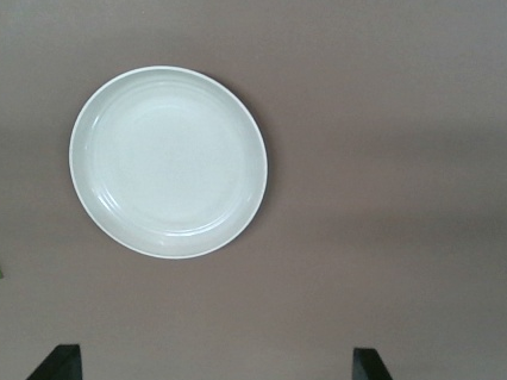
> The gripper should point straight at the beige plate at [168, 163]. How far must it move in each in-plane direction?
a) right: 0.07 meters, down: 0.05 meters
b) left: 0.07 meters, up: 0.05 meters
c) right: 0.07 meters, up: 0.05 meters
d) left: 0.07 meters, down: 0.05 meters
b) left: 0.07 meters, up: 0.05 meters
> Advance the TCP 0.1 meters along its approach direction: would it remain short of the beige plate at [168, 163]?
a) Yes
b) No
a) Yes
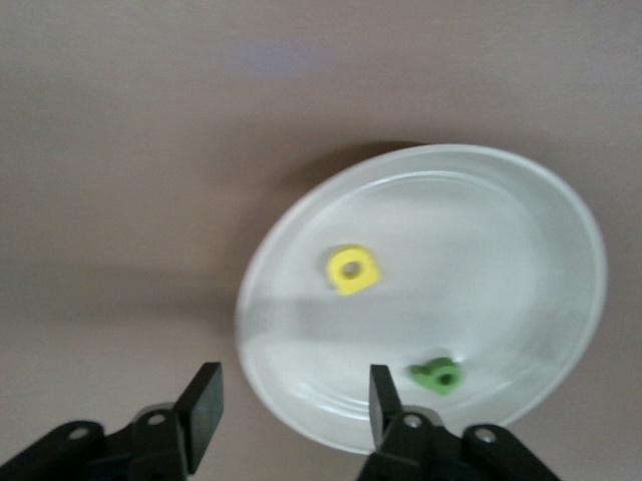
> The gripper should point straight at the yellow letter at [353, 271]. How far must it move in each in-plane direction?
a) left: 0.03 meters, up: 0.04 meters
b) left: 0.03 meters, down: 0.04 meters
c) right: 0.03 meters, down: 0.04 meters
d) right: 0.03 meters, up: 0.04 meters
d) right: 0.03 meters, up: 0.04 meters
> Advance the TCP 0.079 meters along its approach direction: would it remain short of the beige plate at [562, 209]?
a) Yes
b) No
b) No
